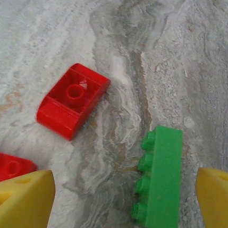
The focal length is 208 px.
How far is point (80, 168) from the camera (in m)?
0.156
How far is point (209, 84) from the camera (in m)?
0.210
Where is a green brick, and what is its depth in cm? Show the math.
Location: (161, 186)
Opposite edges: (141, 176), (180, 178)
Size in pixels = √((180 − 141)² + (178 − 176)²) = 39 px
Real size ≈ 2.5 cm
Depth = focal length × real size / size in pixels = 208 × 2.5 / 39 = 13.3 cm
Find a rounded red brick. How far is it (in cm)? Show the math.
Location: (73, 101)
Opposite edges: (51, 129), (91, 70)
Size in pixels = √((91 − 51)² + (129 − 70)²) = 71 px
Real size ≈ 5.8 cm
Depth = focal length × real size / size in pixels = 208 × 5.8 / 71 = 17.0 cm
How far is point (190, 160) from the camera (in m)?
0.170
